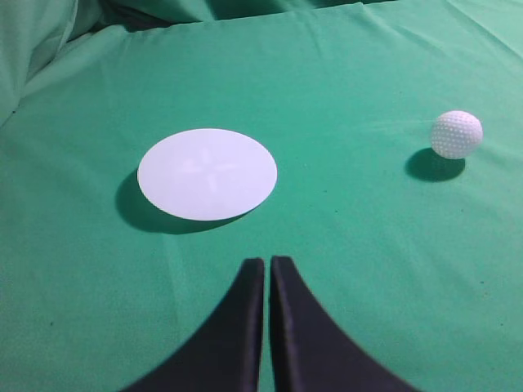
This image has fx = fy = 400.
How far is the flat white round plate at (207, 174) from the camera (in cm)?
33.7
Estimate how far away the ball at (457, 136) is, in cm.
32.7
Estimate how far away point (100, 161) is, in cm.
38.1
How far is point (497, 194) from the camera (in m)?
0.307
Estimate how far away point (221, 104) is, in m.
0.447
